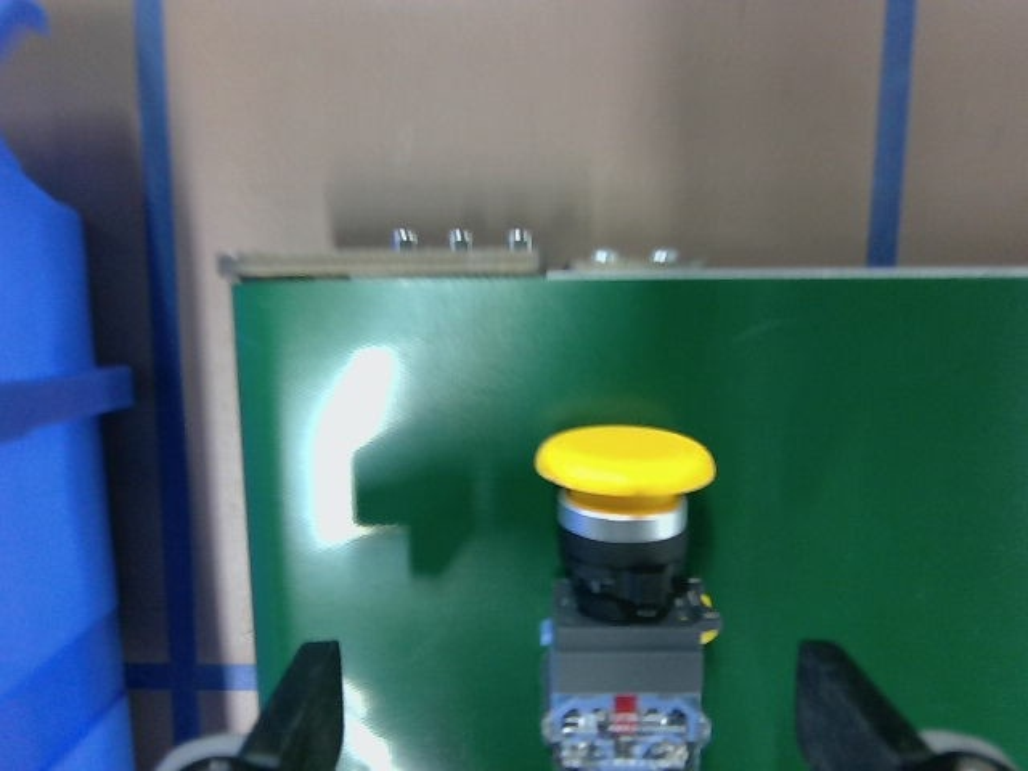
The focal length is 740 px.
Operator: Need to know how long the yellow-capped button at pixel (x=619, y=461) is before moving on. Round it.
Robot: Approximately 4 cm
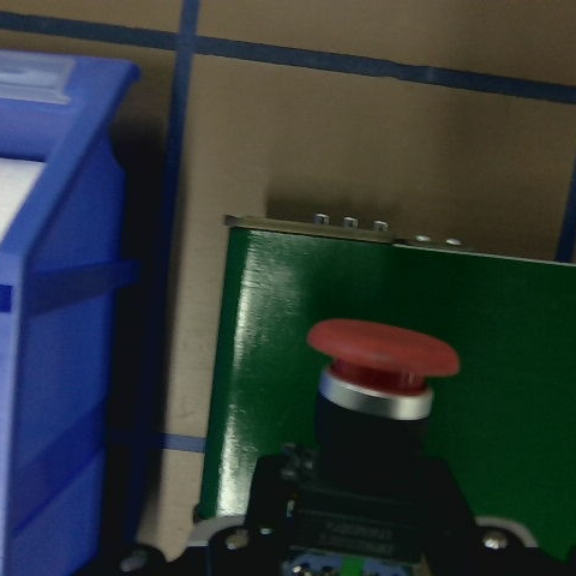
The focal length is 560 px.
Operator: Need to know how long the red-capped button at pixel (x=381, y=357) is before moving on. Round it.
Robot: Approximately 4 cm
